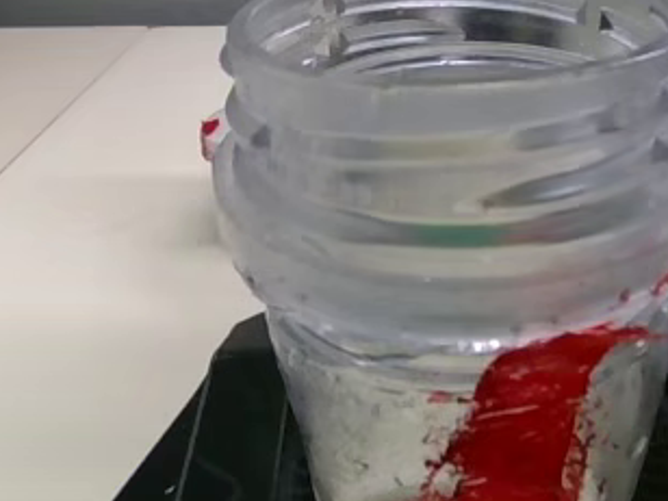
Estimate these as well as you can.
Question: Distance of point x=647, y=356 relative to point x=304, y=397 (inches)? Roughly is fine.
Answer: 1

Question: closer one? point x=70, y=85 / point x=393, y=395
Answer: point x=393, y=395

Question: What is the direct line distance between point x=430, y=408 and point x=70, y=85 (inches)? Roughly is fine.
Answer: 22

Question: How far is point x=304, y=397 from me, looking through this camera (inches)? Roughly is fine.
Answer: 3

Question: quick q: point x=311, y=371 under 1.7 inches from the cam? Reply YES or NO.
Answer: NO

